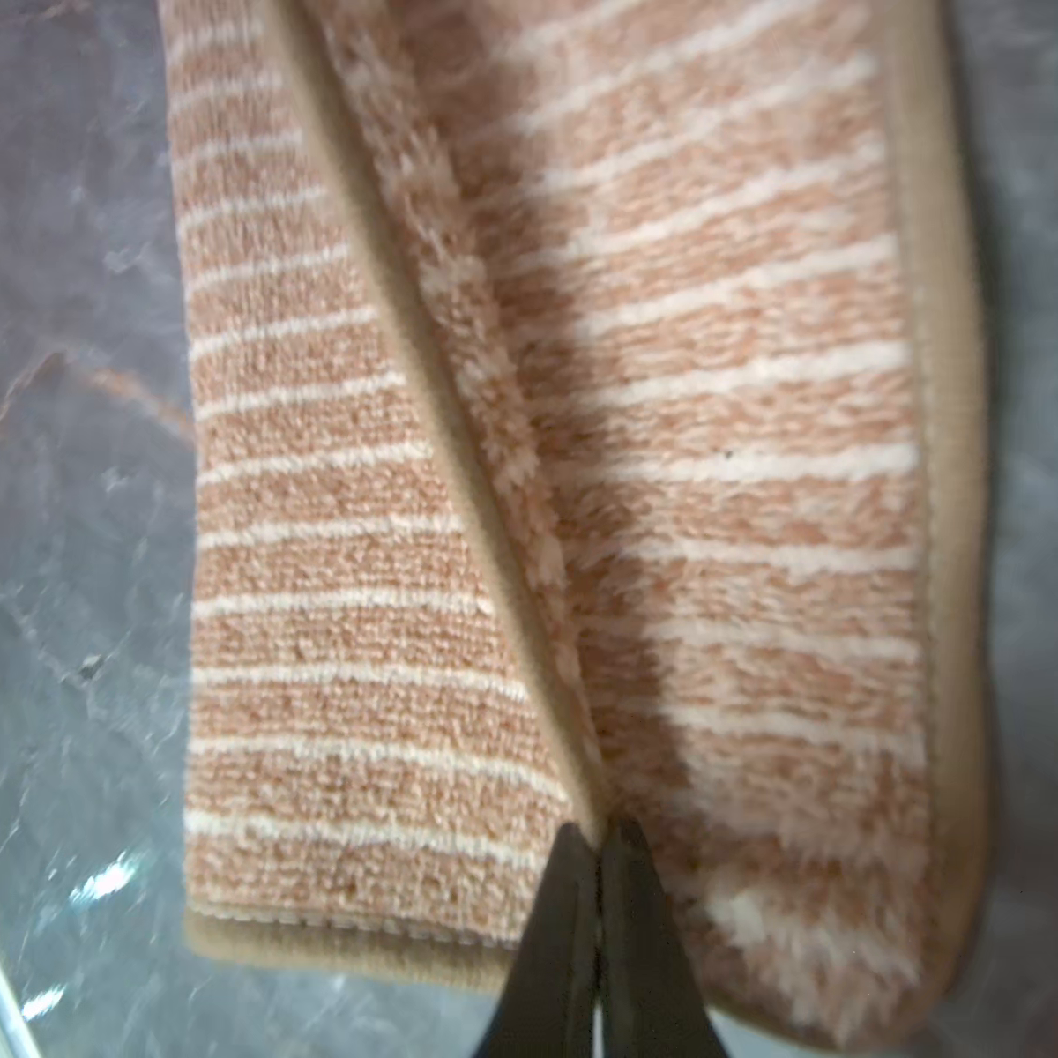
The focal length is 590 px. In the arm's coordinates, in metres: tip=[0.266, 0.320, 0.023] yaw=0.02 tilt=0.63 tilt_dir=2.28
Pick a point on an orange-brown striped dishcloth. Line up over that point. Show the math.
Orange-brown striped dishcloth: pixel (581, 306)
Spot straight below the gripper: (625, 822)
Error right in the picture ≈ -0.002 m
Error up in the picture ≈ 0.083 m
Picture right, in the arm's axes = (cos(yaw), sin(yaw)) = (cos(0.02), sin(0.02)) = (1.000, 0.020)
Picture up, in the arm's axes = (-sin(yaw), cos(yaw)) = (-0.020, 1.000)
Move = error right × picture right + error up × picture up = -0.002 × (1.000, 0.020) + 0.083 × (-0.020, 1.000) = (-0.004, 0.083) m
New position = tip + move = (0.266, 0.320) + (-0.004, 0.083) = (0.262, 0.403) m
Length of the move = √((-0.004)² + 0.083²) = 0.083 m
Lined up before moving (within 0.02 m)? 0.083 ≥ 0.02, so no
